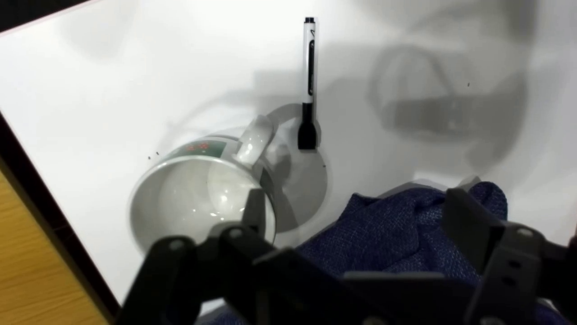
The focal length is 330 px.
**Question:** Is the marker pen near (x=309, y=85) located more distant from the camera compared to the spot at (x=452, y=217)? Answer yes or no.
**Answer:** Yes

